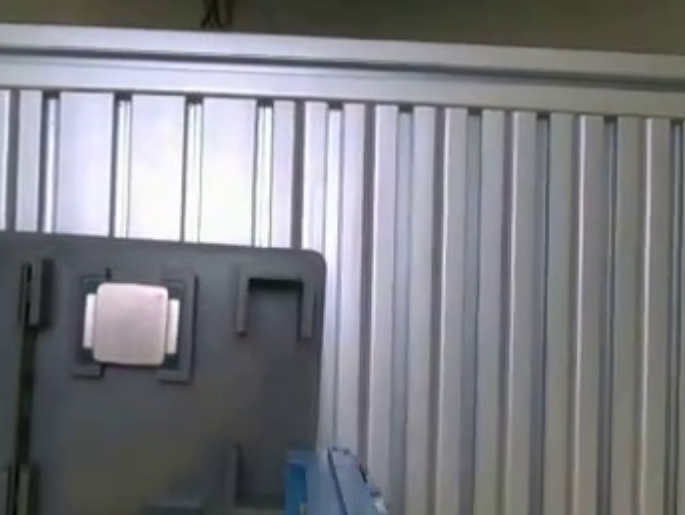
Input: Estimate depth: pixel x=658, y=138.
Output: 0.473 m
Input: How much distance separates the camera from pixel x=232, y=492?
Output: 0.397 m
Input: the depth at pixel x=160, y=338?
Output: 0.403 m
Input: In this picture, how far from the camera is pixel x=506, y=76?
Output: 0.473 m
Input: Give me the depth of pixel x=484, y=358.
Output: 0.445 m
